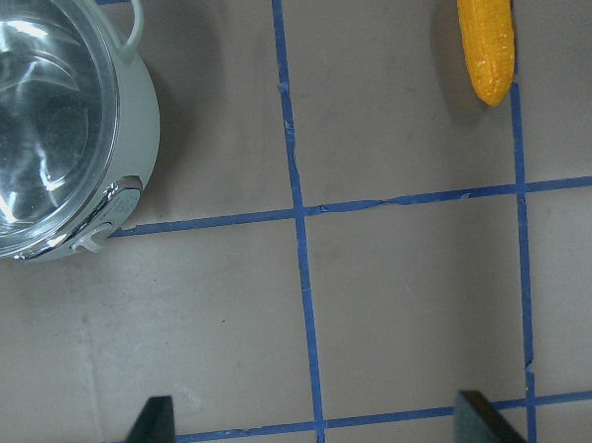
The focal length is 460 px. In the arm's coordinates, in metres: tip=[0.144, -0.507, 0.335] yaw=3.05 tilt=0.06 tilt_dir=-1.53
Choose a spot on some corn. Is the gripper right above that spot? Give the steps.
Corn: pixel (485, 19)
Where the gripper would land: (291, 279)
Offset right in the picture: about 0.186 m
Offset up in the picture: about 0.252 m
Picture right, in the arm's axes = (cos(yaw), sin(yaw)) = (cos(3.05), sin(3.05)) = (-0.996, 0.091)
Picture up, in the arm's axes = (-sin(yaw), cos(yaw)) = (-0.091, -0.996)
Move = offset right * picture right + offset up * picture up = 0.186 * (-0.996, 0.091) + 0.252 * (-0.091, -0.996) = (-0.208, -0.234) m
New position = tip + move = (0.144, -0.507) + (-0.208, -0.234) = (-0.064, -0.741) m
Distance to move = sqrt((-0.208)^2 + (-0.234)^2) = 0.313 m
Lined up (within 0.02 m)? 0.313 >= 0.02, so no
